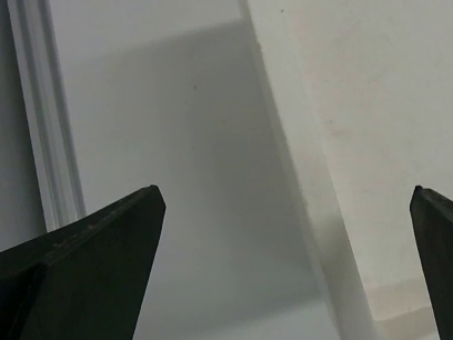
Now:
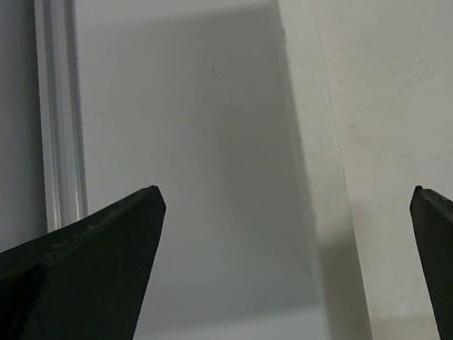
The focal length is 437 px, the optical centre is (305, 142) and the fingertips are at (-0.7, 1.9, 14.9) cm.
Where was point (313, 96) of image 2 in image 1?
[292, 99]
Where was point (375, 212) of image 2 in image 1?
[359, 195]
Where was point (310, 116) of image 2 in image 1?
[291, 116]
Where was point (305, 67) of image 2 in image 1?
[282, 74]
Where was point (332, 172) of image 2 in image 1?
[316, 163]
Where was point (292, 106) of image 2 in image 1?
[274, 109]
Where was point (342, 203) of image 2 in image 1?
[328, 189]
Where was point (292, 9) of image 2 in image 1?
[265, 26]
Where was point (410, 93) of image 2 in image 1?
[376, 88]
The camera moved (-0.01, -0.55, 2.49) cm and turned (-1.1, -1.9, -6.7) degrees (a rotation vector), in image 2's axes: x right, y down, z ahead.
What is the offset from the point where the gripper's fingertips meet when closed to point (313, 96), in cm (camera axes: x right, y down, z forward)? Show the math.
In image 1: (292, 99)
Lens distortion: small
Corrected for the turn = (292, 99) rotated by (1.1, 1.9, 6.7) degrees = (312, 90)
Disparity in y = 90 − 96 = -6 px, too small to triangulate
Depth by eye ≈ 16.4 cm
Right of the camera = (x − centre x) × depth ÷ focal length = (313 − 305) × 16.4 ÷ 437 = 0.3 cm
Down from the camera = (y − centre y) × depth ÷ focal length = (96 − 142) × 16.4 ÷ 437 = -1.7 cm
Offset = (right, down, depth) − fingertips = (0.3, -1.7, 16.4) − (-0.7, 1.9, 14.9) = (1.0, -3.6, 1.5) cm
Would closing now pinch that exact spot? no
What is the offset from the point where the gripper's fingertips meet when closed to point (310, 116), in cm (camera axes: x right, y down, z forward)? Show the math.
In image 1: (291, 116)
Lens distortion: small
Corrected for the turn = (291, 116) rotated by (1.1, 1.9, 6.7) degrees = (309, 107)
Disparity in y = 107 − 116 = -9 px, too small to triangulate
Depth by eye ≈ 16.3 cm
Right of the camera = (x − centre x) × depth ÷ focal length = (310 − 305) × 16.3 ÷ 437 = 0.2 cm
Down from the camera = (y − centre y) × depth ÷ focal length = (116 − 142) × 16.3 ÷ 437 = -1.0 cm
Offset = (right, down, depth) − fingertips = (0.2, -1.0, 16.3) − (-0.7, 1.9, 14.9) = (0.9, -2.9, 1.4) cm
Would closing now pinch that exact spot? no
